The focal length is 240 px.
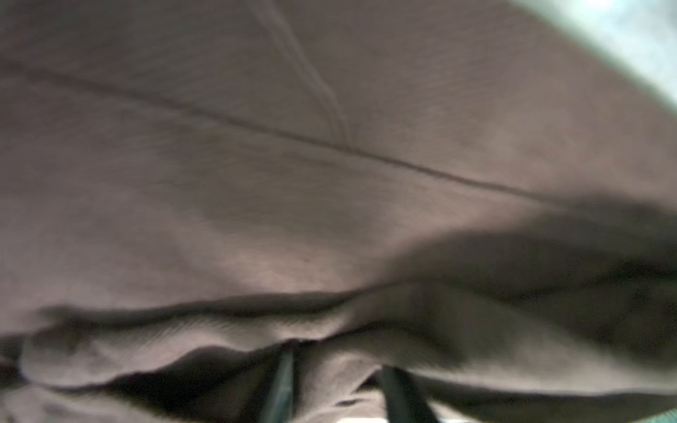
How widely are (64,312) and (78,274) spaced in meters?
0.02

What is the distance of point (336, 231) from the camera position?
62 millimetres

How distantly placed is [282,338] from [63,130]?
0.07 m

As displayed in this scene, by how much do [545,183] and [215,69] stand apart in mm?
75

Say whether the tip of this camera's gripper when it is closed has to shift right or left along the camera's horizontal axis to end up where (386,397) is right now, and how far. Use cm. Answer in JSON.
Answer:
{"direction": "right", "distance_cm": 1.8}

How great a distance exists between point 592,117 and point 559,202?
2.0 cm

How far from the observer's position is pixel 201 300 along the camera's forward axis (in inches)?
2.75

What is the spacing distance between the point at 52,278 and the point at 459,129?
104 mm

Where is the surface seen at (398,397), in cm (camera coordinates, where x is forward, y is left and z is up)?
(6.6, -1.8, -4.7)

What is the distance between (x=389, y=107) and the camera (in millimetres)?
45

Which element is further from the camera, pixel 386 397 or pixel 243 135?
pixel 386 397

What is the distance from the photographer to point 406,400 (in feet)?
0.21

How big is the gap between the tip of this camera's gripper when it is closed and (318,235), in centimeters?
5.6

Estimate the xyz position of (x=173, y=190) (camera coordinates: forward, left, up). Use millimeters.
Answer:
(50, 34, 6)

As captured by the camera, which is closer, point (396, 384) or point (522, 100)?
point (522, 100)

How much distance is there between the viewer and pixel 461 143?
0.05 meters

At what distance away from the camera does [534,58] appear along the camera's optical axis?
0.04 m

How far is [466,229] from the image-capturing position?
0.07 m

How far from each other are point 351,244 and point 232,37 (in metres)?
0.05

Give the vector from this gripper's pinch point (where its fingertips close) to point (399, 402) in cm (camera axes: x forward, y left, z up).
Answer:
(-2.9, -1.9, 0.4)

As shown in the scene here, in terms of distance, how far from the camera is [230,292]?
70 millimetres

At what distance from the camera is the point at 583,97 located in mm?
47

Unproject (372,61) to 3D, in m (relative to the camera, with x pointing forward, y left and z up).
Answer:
(0.040, -0.007, 0.025)
